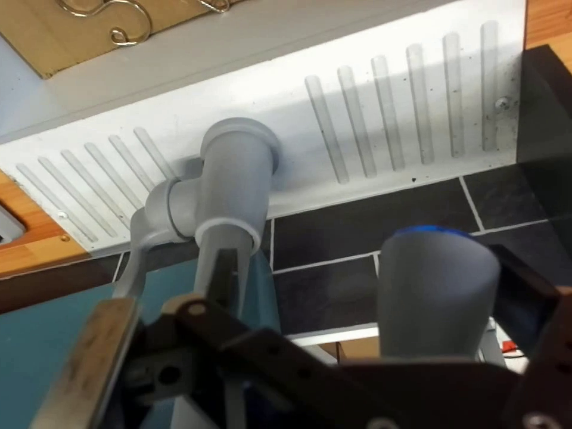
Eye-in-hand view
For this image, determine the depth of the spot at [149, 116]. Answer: Depth: 26.7 cm.
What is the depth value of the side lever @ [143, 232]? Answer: Roughly 25.1 cm.
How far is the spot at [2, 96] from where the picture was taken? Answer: Roughly 31.4 cm from the viewpoint.
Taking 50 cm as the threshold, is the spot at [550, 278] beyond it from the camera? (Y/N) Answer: N
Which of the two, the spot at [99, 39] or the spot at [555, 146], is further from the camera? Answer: Looks like the spot at [99, 39].
